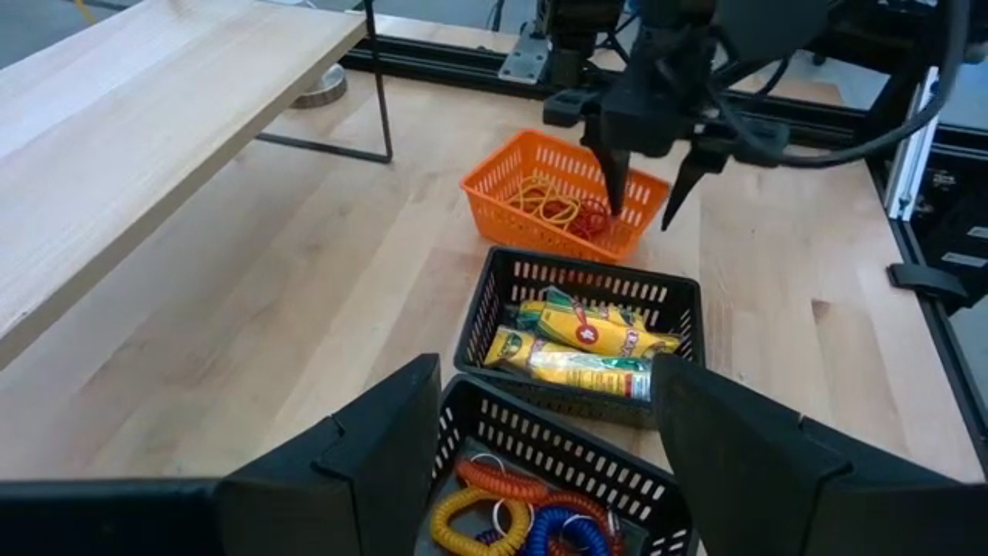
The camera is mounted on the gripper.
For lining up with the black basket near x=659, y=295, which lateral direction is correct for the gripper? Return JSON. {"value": "right"}
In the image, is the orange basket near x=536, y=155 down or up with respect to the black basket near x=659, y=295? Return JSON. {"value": "up"}
